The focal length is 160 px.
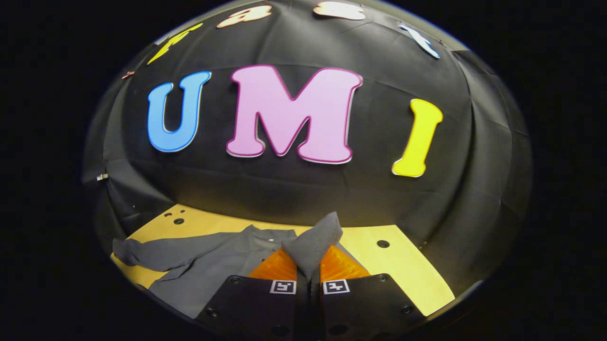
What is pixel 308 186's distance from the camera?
48.0 centimetres

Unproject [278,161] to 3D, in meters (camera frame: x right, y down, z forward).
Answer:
(-0.074, -0.043, 0.430)

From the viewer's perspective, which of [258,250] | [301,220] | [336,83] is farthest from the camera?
[301,220]

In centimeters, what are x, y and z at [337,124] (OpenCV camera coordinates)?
(8.9, -15.2, 37.8)

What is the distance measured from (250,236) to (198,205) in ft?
0.97

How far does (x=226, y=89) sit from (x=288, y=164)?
315 mm

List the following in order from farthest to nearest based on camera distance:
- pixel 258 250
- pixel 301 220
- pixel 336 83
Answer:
pixel 301 220 > pixel 258 250 > pixel 336 83

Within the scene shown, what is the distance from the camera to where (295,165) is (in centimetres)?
43.8

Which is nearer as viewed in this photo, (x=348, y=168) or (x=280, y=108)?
(x=280, y=108)

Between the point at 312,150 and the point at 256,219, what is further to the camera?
the point at 256,219

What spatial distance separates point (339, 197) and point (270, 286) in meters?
0.47

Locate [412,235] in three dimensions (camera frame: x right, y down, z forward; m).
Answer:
(0.559, 0.360, 0.578)

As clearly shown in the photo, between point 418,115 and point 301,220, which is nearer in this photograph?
point 418,115

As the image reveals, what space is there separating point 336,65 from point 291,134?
0.26 metres

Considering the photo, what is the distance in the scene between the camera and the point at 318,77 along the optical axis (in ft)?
1.05

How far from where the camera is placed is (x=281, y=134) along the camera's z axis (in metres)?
0.39

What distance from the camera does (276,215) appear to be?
548mm

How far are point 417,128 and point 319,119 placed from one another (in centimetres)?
33.5

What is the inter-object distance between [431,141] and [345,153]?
1.151 ft

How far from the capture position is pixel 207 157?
412 millimetres

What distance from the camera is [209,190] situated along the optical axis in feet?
1.59

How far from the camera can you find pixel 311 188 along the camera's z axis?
0.48 m

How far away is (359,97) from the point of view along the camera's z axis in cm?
34.9
